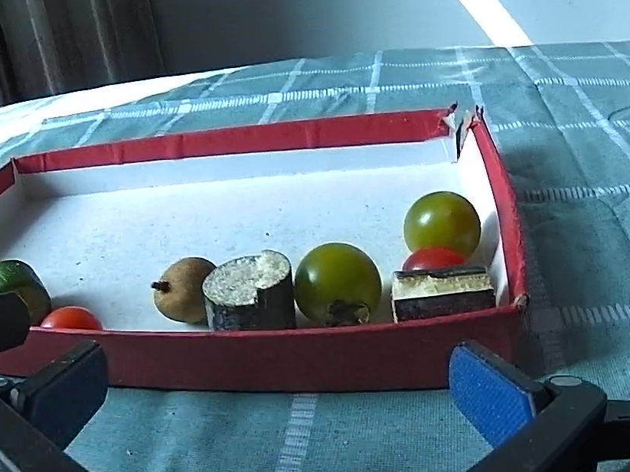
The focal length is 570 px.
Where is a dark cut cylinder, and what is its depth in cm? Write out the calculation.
Position in the image: (249, 293)
Opposite edges: (203, 294), (292, 288)
Size in the image = sqrt((292 - 203)^2 + (294 - 288)^2) = 89 px
True size: about 3.4 cm
Distance from the camera = focal length * true size / size in the image = 570 * 3.4 / 89 = 21.8 cm
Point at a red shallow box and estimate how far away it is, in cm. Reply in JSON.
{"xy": [100, 216], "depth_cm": 35.1}
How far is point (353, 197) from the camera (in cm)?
32.2
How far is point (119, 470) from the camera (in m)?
0.176
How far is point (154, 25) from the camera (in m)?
1.358
